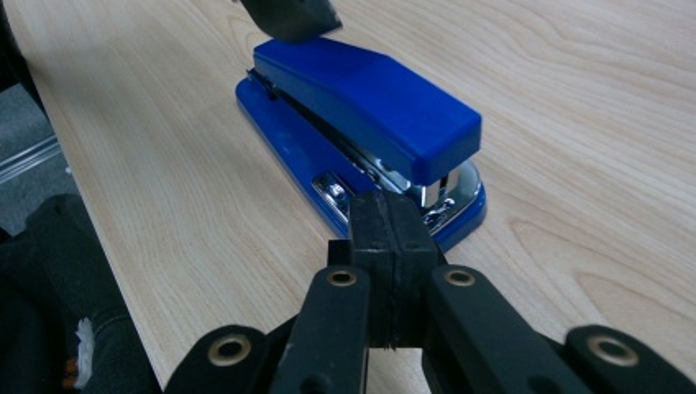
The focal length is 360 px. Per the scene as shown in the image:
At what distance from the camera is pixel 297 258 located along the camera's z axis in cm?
13.9

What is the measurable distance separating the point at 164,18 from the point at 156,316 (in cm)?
22.2

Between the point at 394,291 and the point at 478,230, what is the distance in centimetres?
8.4

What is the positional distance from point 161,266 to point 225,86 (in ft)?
0.362

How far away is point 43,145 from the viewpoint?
1.143 meters

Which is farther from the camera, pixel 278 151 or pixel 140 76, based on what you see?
pixel 140 76

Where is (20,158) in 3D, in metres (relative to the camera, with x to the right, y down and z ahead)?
(-1.034, -0.121, 1.120)

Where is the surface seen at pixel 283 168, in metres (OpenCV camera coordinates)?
(-0.030, -0.013, 0.165)

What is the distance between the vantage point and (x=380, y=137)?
0.099m

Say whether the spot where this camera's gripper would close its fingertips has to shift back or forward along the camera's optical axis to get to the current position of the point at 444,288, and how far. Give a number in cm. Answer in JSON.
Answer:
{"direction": "back", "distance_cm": 5.2}

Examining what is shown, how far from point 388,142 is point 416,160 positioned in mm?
10

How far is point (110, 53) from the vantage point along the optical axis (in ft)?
0.778

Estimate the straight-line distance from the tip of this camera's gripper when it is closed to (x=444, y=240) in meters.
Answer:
0.033

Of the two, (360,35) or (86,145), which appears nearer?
(86,145)

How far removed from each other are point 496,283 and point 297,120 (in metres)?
0.106

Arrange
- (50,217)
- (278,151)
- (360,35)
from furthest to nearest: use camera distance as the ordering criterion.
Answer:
(50,217) > (360,35) > (278,151)

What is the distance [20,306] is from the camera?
19.9 centimetres

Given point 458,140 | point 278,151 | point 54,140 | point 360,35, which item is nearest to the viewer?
point 458,140

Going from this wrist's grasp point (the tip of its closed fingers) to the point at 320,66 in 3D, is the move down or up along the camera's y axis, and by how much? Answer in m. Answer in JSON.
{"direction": "up", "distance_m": 0.051}

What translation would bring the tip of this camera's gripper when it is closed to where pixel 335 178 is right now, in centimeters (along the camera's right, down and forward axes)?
(-1.3, -1.4, 2.8)

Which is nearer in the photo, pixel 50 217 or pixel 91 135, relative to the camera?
pixel 91 135

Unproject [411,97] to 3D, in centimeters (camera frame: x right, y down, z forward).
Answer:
(1.8, -2.8, 10.2)

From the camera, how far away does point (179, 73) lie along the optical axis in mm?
216

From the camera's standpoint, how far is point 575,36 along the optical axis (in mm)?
196

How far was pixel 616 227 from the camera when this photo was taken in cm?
13.2

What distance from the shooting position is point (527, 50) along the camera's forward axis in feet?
0.637

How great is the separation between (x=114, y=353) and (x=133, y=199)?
0.083m
